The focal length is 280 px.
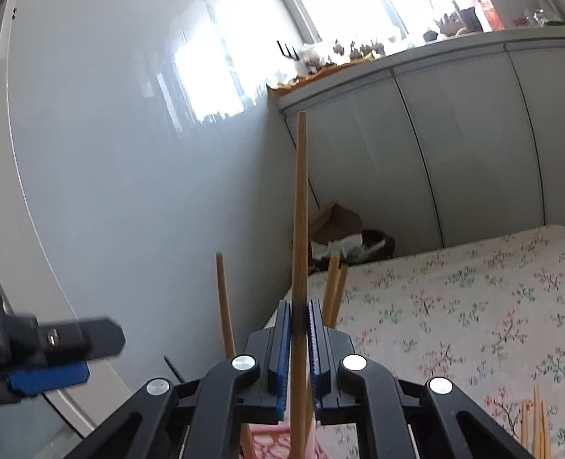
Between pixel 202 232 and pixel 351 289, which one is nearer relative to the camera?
pixel 351 289

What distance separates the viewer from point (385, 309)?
1.251ft

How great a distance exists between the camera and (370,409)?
0.056m

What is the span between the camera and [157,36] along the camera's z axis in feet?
1.594

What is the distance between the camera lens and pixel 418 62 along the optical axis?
647 mm

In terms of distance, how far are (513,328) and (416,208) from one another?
0.643 meters

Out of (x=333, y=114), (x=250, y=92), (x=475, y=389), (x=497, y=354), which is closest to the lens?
(x=475, y=389)

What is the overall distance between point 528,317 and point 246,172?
2.138 feet

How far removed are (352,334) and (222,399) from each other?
338 millimetres

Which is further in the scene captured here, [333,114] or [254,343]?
[333,114]

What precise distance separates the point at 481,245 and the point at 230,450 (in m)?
0.508

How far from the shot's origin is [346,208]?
0.792 m

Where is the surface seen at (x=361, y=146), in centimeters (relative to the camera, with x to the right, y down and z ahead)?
(24.9, -26.6, 83.2)

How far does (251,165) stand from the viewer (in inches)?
28.01

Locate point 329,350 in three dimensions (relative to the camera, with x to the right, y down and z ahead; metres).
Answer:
(0.015, 0.040, 0.086)

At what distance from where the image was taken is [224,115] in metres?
0.654

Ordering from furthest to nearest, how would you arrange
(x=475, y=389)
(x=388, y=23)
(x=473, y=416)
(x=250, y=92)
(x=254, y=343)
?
(x=388, y=23)
(x=250, y=92)
(x=475, y=389)
(x=254, y=343)
(x=473, y=416)

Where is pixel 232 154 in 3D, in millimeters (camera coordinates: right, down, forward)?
(-122, -184, 656)

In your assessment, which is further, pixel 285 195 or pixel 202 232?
pixel 285 195

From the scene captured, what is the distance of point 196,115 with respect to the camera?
57.4 cm

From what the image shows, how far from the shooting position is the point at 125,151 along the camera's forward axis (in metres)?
0.412

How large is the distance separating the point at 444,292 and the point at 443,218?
1.753ft

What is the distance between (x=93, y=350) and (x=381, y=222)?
35.68 inches
